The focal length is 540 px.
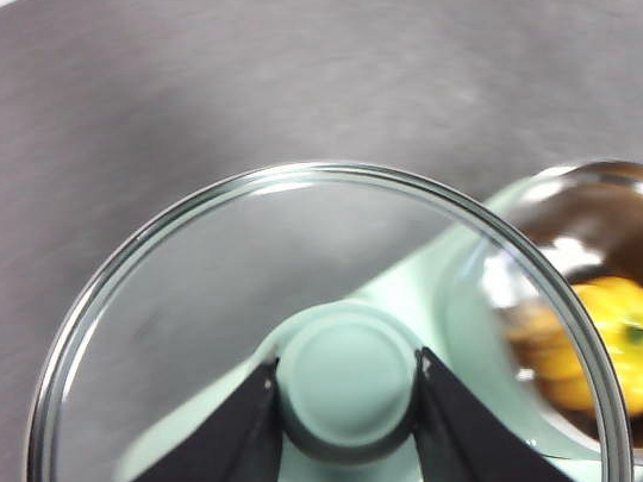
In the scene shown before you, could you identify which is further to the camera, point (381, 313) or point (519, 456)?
point (381, 313)

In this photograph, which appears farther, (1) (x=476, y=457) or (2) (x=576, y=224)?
(2) (x=576, y=224)

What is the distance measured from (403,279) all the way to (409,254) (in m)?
0.03

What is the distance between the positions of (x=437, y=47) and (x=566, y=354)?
1.074 ft

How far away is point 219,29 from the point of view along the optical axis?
47.2cm

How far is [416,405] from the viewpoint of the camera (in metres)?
0.11

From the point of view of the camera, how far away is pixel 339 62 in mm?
469

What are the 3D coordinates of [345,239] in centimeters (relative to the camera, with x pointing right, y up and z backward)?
(1.8, 0.1, -40.1)

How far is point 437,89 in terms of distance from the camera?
467 mm

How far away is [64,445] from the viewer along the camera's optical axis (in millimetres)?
351

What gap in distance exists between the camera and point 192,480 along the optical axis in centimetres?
7.6

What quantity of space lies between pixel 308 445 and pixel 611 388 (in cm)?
9.3

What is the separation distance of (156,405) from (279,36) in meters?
0.32

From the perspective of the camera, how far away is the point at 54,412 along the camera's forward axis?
14.1cm

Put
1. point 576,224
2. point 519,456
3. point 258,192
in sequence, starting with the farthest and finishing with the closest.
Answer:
1. point 576,224
2. point 258,192
3. point 519,456

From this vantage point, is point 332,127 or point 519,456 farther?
point 332,127

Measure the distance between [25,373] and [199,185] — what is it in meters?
0.17

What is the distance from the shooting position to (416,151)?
44.4 cm

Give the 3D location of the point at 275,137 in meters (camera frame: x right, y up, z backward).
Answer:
(-0.037, 0.084, -0.440)

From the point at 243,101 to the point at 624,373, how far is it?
336mm

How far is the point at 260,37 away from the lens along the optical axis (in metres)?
0.47

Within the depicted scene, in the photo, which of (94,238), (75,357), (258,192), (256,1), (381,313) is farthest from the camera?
(256,1)

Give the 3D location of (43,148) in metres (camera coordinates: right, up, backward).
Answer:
(-0.209, 0.070, -0.421)
